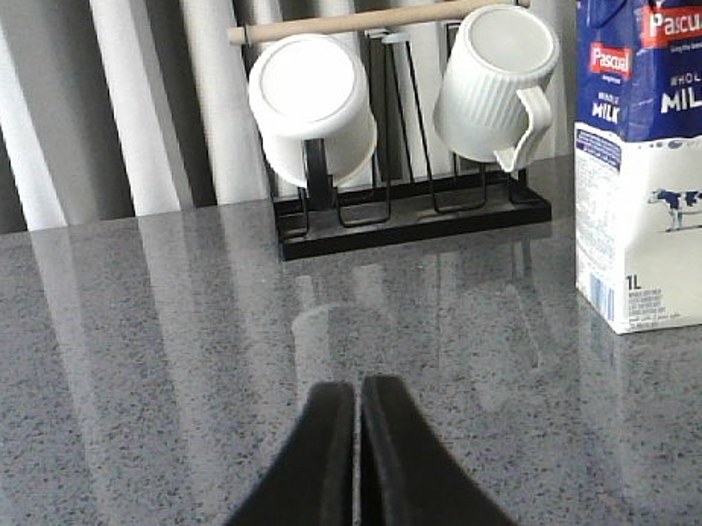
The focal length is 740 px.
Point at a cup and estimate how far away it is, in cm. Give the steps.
Location: (493, 113)
Edges: (477, 160), (525, 9)
Size in the image = √((525 - 477)² + (160 - 9)²) = 158 px
Actual size ≈ 11.8 cm
Depth = focal length × actual size / size in the image = 740 × 11.8 / 158 = 55.3 cm
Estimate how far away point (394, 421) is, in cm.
9.5
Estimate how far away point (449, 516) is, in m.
0.074
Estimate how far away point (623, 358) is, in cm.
39.7
